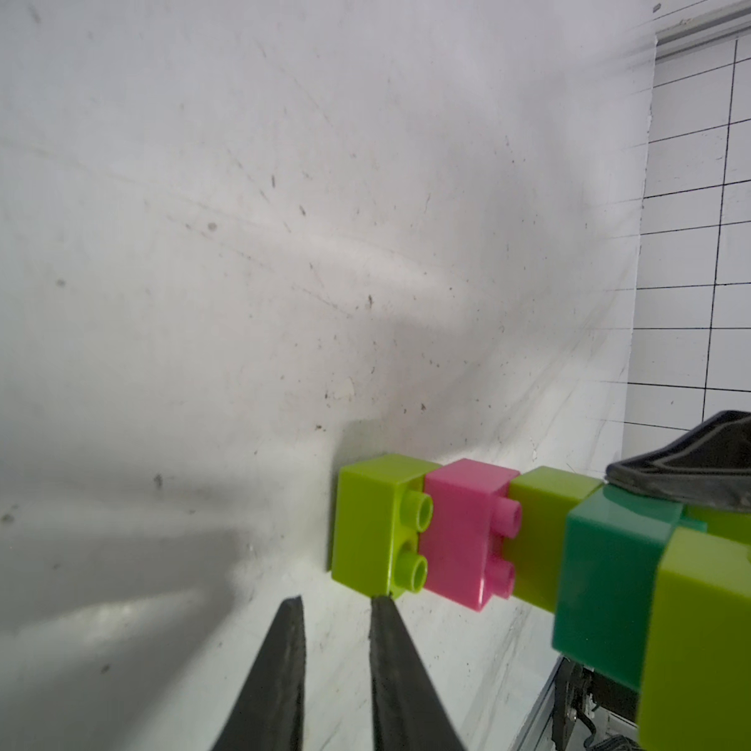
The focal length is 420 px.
Question: What is the depth gap between the gripper fingertips and the end lime brick, along the approach direction only? No need to be exact. Answer in a sentence.
Answer: The approach depth from the fingertips to the end lime brick is about 2 cm.

Question: Where's the end lime brick relative to the claw, left or right? Answer in a sentence.
Answer: Relative to my fingers, the end lime brick is on my right.

